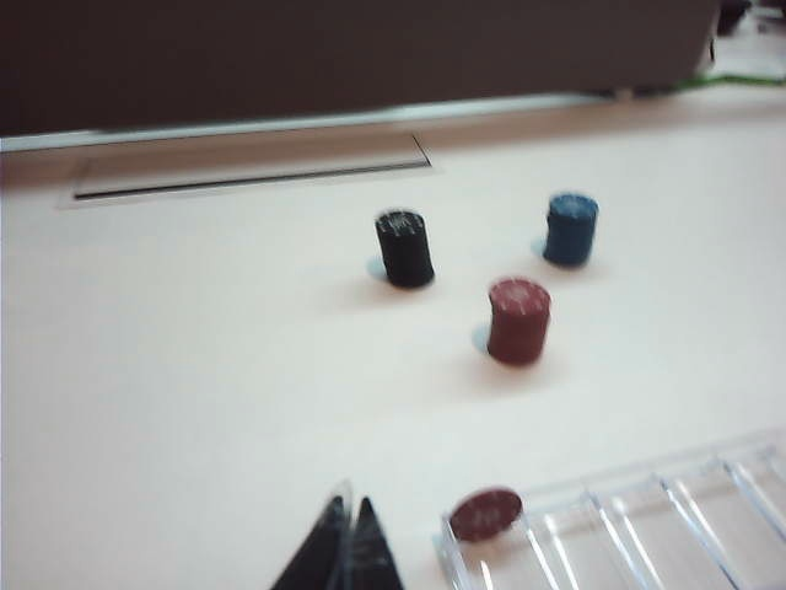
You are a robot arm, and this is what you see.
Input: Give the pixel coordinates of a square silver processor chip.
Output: I don't see any square silver processor chip in this image.
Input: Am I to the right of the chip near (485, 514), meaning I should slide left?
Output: nope
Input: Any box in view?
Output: yep
